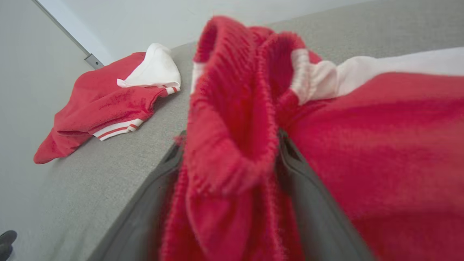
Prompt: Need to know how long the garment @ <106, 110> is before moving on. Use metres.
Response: 0.192

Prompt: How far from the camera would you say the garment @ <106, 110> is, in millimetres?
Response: 256

